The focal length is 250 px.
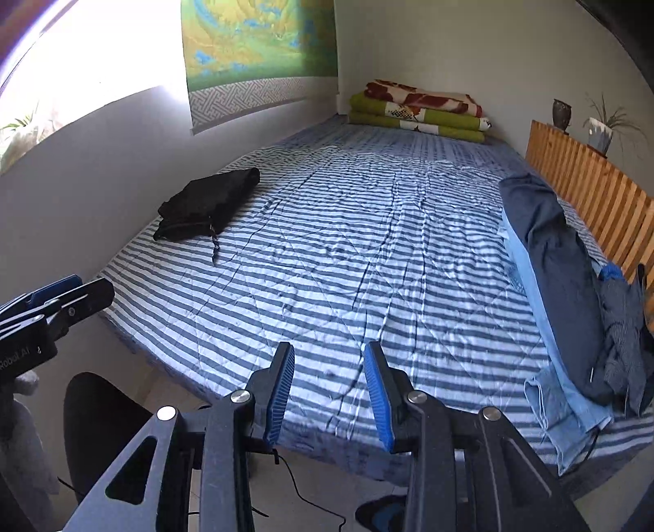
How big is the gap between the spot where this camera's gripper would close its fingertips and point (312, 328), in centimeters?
23.5

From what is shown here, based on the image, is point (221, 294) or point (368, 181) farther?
point (368, 181)

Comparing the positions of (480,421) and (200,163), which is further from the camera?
(200,163)

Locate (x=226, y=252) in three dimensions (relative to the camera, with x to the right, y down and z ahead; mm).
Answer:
(-220, -63, 504)

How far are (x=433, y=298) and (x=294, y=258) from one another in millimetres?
262

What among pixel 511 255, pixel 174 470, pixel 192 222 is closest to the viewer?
pixel 174 470

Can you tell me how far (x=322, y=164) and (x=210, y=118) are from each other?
18.71 inches

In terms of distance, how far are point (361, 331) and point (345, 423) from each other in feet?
0.446

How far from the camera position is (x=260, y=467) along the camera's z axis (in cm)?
58.2

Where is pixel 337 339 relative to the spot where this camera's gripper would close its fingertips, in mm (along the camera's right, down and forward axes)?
(10, 43, 214)

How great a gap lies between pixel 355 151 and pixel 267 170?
1.256 ft

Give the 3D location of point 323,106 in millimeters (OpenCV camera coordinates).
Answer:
(-45, -1309, 1540)

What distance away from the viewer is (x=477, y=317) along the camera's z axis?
343mm

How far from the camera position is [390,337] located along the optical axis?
0.336 m

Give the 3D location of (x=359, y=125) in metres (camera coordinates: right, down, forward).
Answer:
(0.197, -1.045, 1.431)

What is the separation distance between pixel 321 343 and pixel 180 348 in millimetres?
226

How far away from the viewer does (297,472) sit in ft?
1.863

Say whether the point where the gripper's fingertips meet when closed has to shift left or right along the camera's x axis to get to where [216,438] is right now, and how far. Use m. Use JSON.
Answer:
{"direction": "left", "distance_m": 0.034}

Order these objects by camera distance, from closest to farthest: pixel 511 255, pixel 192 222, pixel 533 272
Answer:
pixel 533 272, pixel 511 255, pixel 192 222

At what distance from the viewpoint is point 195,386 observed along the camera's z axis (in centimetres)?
30.4

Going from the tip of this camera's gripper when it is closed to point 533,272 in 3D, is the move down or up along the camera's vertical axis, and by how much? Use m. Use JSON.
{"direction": "up", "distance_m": 0.052}

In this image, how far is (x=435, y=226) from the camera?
0.518 m

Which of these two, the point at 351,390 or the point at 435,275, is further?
the point at 435,275

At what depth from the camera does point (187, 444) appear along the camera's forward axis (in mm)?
61

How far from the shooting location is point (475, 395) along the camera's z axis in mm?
258

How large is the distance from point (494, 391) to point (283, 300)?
344mm

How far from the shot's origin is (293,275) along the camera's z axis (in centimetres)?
43.6
